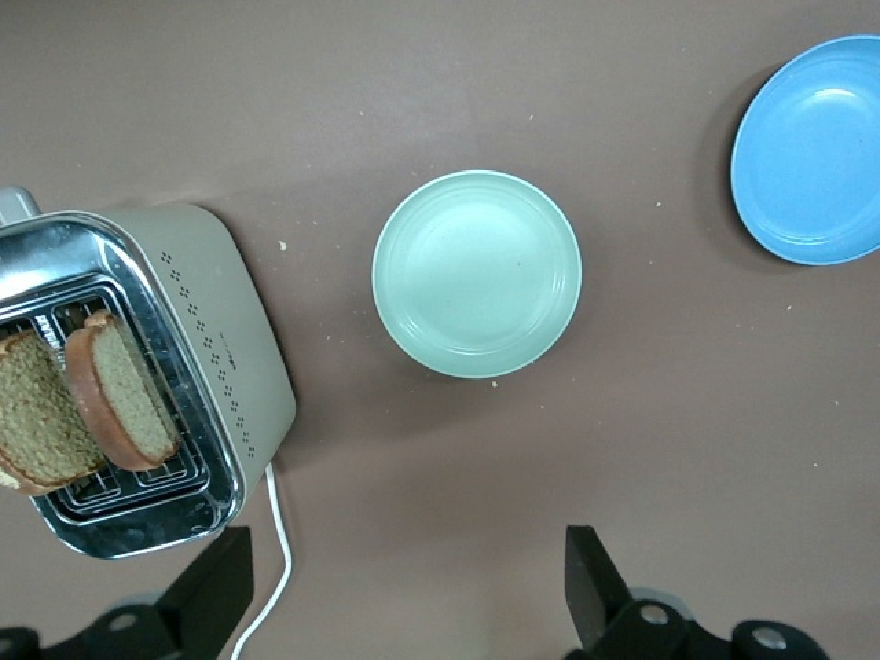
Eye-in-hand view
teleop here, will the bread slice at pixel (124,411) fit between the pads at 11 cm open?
Yes.
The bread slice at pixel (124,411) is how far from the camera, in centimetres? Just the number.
33.4
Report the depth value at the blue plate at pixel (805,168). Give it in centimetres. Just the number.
49.7
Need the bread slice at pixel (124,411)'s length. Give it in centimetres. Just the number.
10.0
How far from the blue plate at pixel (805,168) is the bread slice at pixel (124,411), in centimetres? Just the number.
60.2
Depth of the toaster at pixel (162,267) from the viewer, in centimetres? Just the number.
36.6
